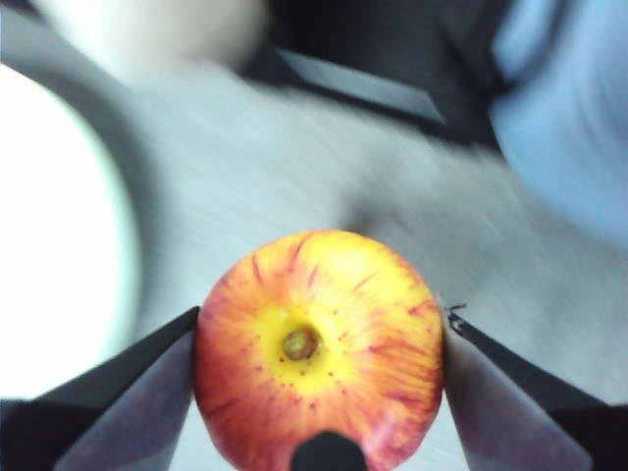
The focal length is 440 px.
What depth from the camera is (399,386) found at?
101 mm

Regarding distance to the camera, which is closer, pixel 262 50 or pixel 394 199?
pixel 262 50

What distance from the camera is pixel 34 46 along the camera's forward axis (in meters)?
0.24

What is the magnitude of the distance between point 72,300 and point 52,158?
0.07 metres

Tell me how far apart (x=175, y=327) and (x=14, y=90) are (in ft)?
0.59

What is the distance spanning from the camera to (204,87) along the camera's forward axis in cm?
22.7

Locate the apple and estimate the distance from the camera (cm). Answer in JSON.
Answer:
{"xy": [320, 349], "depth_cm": 10.5}

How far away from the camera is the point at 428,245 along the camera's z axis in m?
0.21

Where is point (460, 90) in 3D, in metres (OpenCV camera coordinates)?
(0.060, -0.062, 0.192)

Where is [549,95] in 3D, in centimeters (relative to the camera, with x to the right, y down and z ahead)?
(9.3, -5.7, 18.2)

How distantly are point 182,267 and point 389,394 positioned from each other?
0.15m

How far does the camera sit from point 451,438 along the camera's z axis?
0.647 ft

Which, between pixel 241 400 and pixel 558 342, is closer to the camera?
pixel 241 400

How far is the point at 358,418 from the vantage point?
9.9 centimetres

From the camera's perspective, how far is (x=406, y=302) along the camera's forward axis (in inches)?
4.22

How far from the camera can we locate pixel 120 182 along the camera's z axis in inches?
9.01

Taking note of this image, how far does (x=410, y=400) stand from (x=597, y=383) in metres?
0.14

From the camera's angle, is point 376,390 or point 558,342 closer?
point 376,390
